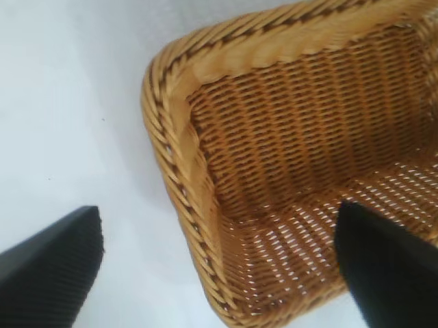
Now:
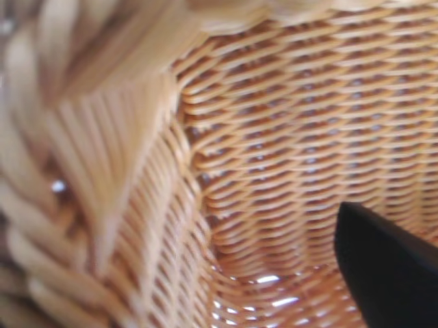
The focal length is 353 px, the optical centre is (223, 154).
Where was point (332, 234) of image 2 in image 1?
[285, 186]
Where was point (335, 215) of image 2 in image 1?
[284, 173]
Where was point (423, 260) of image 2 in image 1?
on the gripper
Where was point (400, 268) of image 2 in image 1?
on the gripper
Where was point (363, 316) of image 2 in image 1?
on the gripper
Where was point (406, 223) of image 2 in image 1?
[329, 175]
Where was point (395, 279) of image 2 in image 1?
on the gripper
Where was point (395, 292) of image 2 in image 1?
on the gripper
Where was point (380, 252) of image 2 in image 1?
on the gripper
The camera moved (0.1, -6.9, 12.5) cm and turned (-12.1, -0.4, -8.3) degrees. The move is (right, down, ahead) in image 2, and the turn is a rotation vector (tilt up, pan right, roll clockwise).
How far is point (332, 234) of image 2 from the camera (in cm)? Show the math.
Match in image 1: (285, 186)
Lens distortion: small
With the camera's turn undone = (285, 186) rotated by (12.1, 0.4, 8.3) degrees = (288, 120)
Shift in y = 120 - 234 = -114 px
Pixels from centre = 120 - 154 = -34 px
Depth = (focal length * move down - pixels from centre * move ahead) / shift = (353 * (-6.9) - (-34) * 12.5) / (-114) = (-2435.7 - (-425)) / (-114) = -2010.7 / (-114) = 17.6 cm
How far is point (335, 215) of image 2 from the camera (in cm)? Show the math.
Match in image 1: (284, 173)
Lens distortion: small
With the camera's turn undone = (284, 173) rotated by (12.1, 0.4, 8.3) degrees = (289, 107)
Shift in y = 107 - 215 = -108 px
Pixels from centre = 107 - 154 = -47 px
Depth = (focal length * move down - pixels from centre * move ahead) / shift = (353 * (-6.9) - (-47) * 12.5) / (-108) = (-2435.7 - (-587.5)) / (-108) = -1848.2 / (-108) = 17.1 cm
